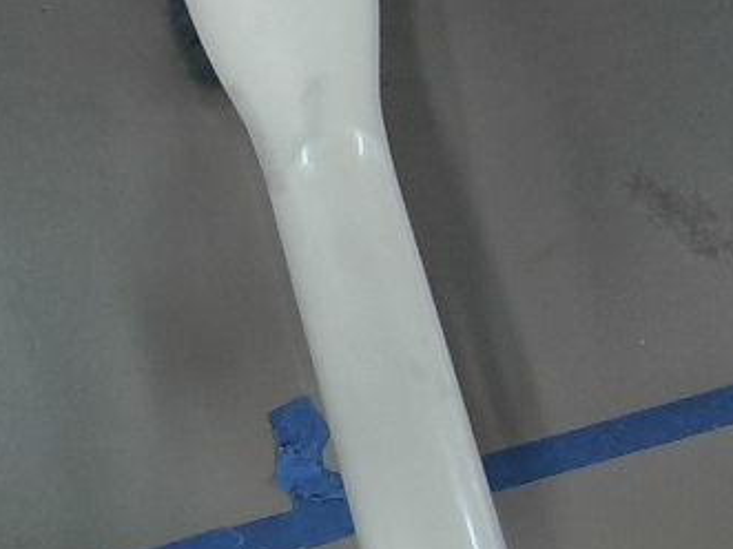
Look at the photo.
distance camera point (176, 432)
Around 9.5 in.
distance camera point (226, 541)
Around 9.7 in.
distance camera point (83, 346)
Around 9.2 in.
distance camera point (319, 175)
Around 6.9 in.
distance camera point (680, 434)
Around 10.5 in.
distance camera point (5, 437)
Around 9.2 in.
